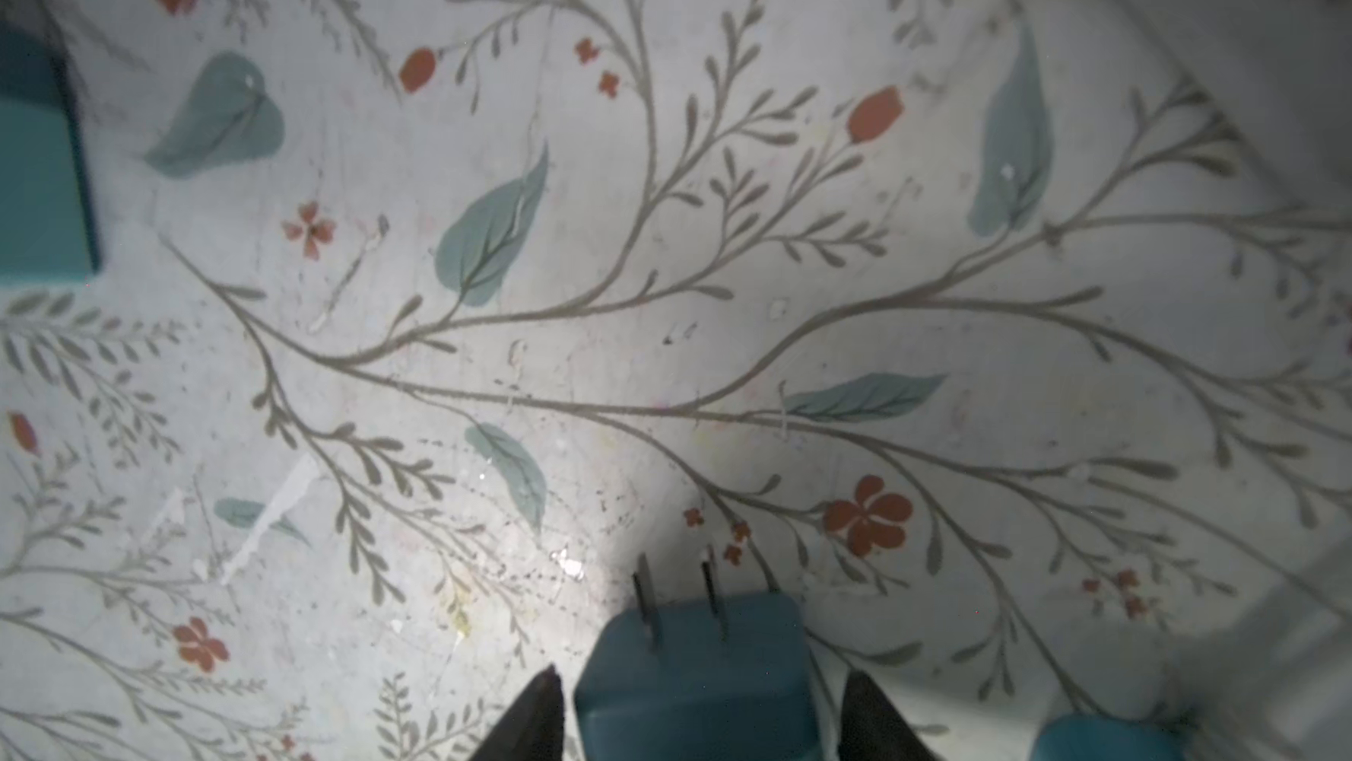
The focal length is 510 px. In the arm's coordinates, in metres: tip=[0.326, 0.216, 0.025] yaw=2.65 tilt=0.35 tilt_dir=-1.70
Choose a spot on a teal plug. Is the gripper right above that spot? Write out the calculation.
Teal plug: pixel (704, 721)
Spot straight below the gripper: (697, 699)
Offset right in the image ≈ 0.003 m
Offset up in the image ≈ 0.006 m, ignoring height (the point only appears below the landing spot because of the viewpoint)
Image right, in the arm's axes = (cos(yaw), sin(yaw)) = (cos(2.65), sin(2.65)) = (-0.882, 0.472)
Image up, in the arm's axes = (-sin(yaw), cos(yaw)) = (-0.472, -0.882)
Move = offset right × image right + offset up × image up = 0.003 × (-0.882, 0.472) + 0.006 × (-0.472, -0.882) = (-0.005, -0.004) m
Goal = tip + move = (0.326, 0.216) + (-0.005, -0.004) = (0.321, 0.212) m
Distance to move = √((-0.005)² + (-0.004)²) = 0.006 m
Lined up (within 0.02 m)? 0.006 < 0.02, so yes
